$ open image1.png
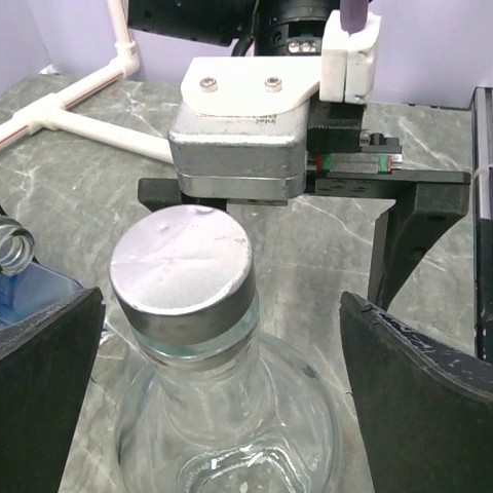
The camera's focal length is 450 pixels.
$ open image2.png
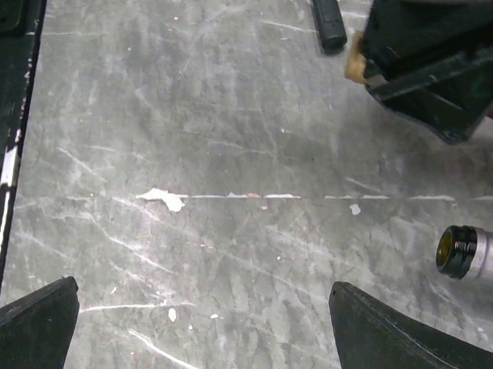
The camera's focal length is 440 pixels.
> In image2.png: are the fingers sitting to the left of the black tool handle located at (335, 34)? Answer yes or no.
yes
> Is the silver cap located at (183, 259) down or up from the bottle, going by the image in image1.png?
up
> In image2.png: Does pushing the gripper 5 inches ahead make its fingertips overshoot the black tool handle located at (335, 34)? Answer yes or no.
no
